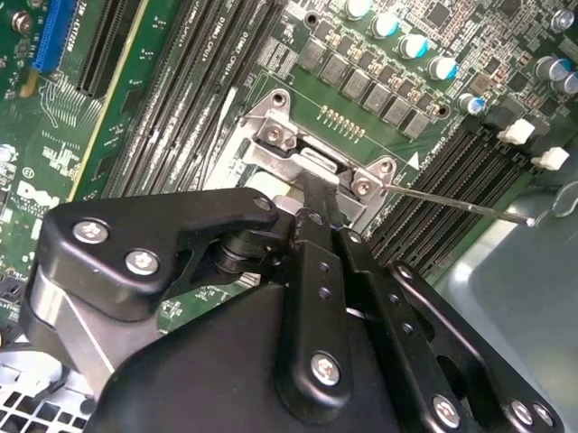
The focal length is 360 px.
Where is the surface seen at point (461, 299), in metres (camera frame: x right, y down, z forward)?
(0.086, 0.042, 0.176)

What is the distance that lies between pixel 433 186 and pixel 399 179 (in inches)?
0.65

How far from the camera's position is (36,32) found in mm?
127

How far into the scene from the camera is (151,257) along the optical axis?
2.79 inches

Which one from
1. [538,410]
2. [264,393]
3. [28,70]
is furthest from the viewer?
[28,70]

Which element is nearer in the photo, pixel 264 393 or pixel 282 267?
pixel 264 393

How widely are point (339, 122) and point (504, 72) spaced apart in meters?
0.070

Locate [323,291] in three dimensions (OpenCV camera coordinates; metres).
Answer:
(0.008, 0.018, 0.084)

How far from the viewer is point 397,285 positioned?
10.5cm

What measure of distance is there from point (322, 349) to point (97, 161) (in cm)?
11.8

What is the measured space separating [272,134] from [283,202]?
3.4 cm

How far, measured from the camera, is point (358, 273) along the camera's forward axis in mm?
105

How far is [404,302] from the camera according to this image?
9.6 centimetres

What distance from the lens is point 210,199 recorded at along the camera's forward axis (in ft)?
0.334

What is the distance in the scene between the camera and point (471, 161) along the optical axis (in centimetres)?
16.1

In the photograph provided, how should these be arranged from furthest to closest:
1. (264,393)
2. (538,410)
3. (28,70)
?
(28,70) → (538,410) → (264,393)

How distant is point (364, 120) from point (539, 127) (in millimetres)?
71

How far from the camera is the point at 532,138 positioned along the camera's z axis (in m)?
0.142

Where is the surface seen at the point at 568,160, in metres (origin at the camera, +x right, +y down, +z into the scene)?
(0.125, -0.024, 0.158)

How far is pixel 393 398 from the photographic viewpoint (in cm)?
7.1

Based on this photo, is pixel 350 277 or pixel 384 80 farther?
pixel 384 80

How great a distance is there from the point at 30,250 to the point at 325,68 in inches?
6.82

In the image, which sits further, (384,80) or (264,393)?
(384,80)
